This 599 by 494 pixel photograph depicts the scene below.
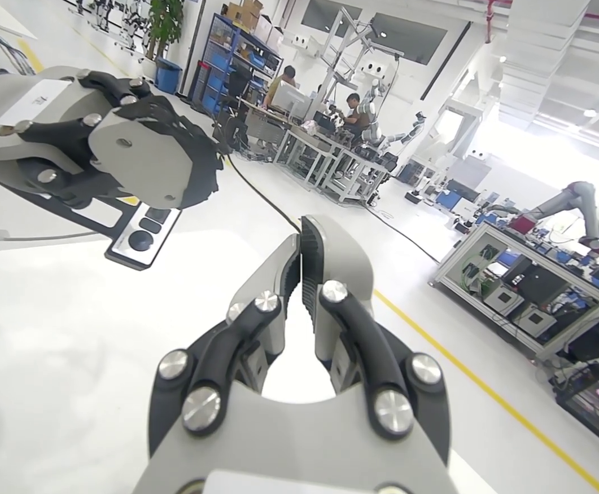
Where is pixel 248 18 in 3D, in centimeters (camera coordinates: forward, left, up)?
(383.6, 83.1, 371.1)

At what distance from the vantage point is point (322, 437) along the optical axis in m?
0.055

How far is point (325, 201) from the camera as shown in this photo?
3804 mm

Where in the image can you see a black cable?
[263,197]

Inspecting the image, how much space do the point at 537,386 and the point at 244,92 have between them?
15.759ft

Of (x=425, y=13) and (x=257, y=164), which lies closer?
(x=257, y=164)

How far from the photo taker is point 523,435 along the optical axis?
1635mm

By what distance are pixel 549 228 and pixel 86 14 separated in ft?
28.043

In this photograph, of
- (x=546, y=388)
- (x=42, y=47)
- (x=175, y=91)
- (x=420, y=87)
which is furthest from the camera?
(x=420, y=87)

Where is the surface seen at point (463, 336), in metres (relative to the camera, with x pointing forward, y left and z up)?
(2.322, -1.477, -0.797)

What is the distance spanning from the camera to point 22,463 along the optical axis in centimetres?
24.8

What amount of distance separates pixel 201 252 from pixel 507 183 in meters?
6.583

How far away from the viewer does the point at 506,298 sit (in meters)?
2.639

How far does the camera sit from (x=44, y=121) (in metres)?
0.122

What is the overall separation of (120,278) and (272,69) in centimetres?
508.3

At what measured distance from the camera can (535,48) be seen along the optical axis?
3.749 m

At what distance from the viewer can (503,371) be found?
2147mm
